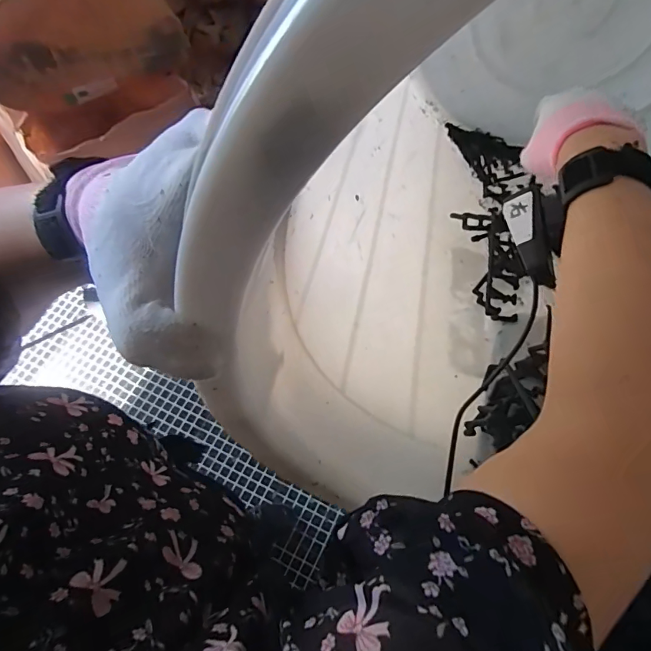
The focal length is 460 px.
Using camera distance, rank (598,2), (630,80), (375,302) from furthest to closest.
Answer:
(630,80), (598,2), (375,302)

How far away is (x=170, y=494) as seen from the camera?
11.33 inches

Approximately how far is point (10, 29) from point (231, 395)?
1165 mm

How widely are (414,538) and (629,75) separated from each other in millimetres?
538

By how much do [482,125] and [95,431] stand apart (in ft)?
1.740

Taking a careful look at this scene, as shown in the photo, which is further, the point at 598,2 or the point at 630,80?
the point at 630,80

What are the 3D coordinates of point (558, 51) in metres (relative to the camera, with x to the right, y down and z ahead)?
(0.240, -0.282, 0.476)

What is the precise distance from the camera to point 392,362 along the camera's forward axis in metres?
0.377

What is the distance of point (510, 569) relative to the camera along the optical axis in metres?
0.159

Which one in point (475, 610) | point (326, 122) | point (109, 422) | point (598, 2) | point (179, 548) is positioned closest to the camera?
point (326, 122)

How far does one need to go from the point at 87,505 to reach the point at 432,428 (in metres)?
0.247

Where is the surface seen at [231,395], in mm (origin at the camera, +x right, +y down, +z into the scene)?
(-41, 31, 203)

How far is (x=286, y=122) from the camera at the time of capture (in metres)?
0.095

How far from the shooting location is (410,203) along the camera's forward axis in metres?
0.463

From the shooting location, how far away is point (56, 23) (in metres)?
1.034

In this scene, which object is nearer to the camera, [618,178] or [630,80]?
[618,178]

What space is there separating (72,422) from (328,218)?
0.208m

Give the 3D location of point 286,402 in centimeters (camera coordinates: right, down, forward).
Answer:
(-2.2, 4.3, 25.9)

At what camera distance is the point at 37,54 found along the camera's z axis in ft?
3.441

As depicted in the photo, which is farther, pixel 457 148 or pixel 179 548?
pixel 457 148

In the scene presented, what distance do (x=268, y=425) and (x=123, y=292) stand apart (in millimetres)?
112

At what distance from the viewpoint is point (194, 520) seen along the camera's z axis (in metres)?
0.273

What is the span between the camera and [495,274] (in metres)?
0.449
